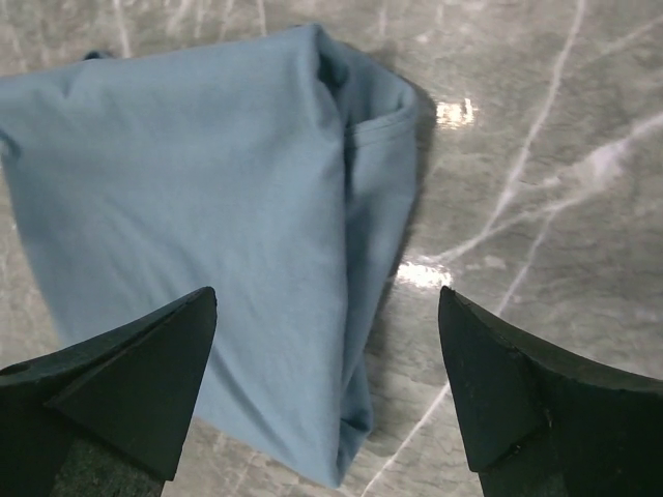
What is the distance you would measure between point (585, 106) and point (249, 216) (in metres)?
0.152

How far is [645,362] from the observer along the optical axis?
0.159 m

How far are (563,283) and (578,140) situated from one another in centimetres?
5.7

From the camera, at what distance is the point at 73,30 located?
0.894ft

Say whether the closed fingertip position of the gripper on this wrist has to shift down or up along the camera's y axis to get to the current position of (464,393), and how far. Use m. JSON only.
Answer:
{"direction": "down", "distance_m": 0.023}

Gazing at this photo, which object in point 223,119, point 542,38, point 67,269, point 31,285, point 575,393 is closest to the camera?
point 575,393

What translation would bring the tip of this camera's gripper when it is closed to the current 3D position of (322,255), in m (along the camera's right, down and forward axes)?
(-0.002, -0.015, 0.032)

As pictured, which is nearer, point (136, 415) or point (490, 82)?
point (136, 415)

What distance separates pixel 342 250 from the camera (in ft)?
0.598

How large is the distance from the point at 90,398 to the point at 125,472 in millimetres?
24

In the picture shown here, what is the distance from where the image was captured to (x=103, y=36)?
0.261m

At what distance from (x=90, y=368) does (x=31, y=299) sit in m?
0.413

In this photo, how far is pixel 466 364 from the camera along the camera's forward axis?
0.112 metres

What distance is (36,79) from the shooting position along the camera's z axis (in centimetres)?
21.9

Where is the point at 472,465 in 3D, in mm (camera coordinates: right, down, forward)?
(35, 58, 108)

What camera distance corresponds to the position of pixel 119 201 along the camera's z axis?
0.831 feet

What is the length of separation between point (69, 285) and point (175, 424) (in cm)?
23.4

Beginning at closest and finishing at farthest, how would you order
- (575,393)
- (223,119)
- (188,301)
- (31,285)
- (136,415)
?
(575,393), (136,415), (188,301), (223,119), (31,285)

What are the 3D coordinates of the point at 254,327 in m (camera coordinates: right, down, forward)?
(-0.046, 0.044, 0.219)

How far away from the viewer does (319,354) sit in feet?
0.635

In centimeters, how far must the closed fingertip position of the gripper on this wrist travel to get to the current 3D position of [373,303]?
5.4

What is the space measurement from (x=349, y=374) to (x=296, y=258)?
0.068 m

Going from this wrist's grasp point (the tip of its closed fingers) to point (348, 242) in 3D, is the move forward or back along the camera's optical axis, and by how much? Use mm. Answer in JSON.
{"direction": "forward", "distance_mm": 40}

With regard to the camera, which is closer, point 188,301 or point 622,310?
point 188,301

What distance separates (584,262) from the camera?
16.1 centimetres

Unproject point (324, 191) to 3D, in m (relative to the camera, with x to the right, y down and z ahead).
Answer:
(-0.006, -0.024, 0.173)
